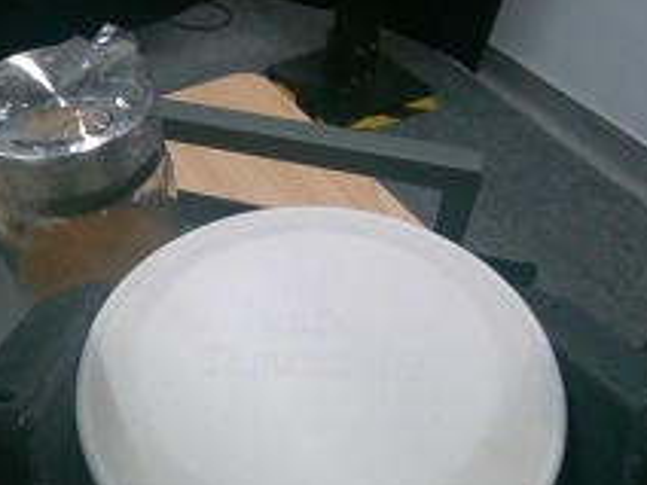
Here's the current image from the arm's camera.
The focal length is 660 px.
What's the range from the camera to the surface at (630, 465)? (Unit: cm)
Estimated at 7.3 cm.
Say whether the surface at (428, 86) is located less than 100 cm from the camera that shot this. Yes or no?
No
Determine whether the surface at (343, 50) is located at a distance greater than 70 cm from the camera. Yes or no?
Yes
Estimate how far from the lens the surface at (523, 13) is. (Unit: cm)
It's 178.3 cm away.
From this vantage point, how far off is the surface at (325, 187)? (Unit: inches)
22.2 in from the camera.
